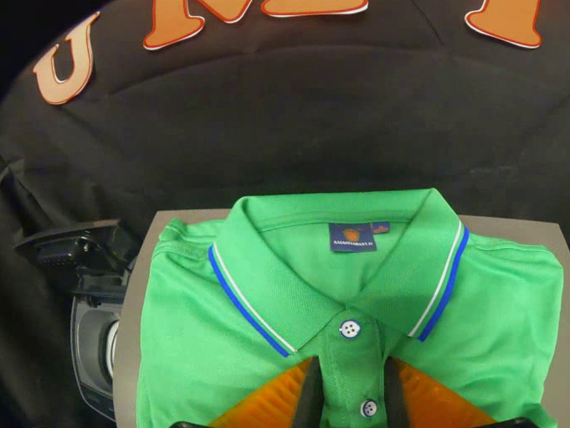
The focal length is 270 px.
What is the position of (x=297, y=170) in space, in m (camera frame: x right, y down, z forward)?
(0.025, -0.111, 0.595)

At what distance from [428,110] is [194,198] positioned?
23.79 inches

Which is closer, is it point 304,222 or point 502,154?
point 304,222

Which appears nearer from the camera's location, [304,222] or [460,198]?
[304,222]

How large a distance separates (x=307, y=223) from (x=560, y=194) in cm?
75.6

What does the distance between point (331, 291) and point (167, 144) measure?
22.04 inches

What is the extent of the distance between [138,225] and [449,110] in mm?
955

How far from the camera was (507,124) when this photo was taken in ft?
1.158

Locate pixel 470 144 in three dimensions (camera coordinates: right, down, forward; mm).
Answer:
(349, -176, 425)

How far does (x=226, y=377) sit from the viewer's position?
118 millimetres

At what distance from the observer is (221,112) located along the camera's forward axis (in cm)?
47.8

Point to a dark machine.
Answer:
(89, 324)

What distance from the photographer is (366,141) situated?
0.499 meters

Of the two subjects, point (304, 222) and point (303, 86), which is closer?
point (304, 222)

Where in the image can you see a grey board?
[567, 366]

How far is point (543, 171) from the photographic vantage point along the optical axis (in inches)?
15.79

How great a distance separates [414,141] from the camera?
46.2 centimetres

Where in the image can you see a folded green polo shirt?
(345,341)

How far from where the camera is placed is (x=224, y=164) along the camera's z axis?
1.960ft

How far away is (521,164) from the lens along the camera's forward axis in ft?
1.362
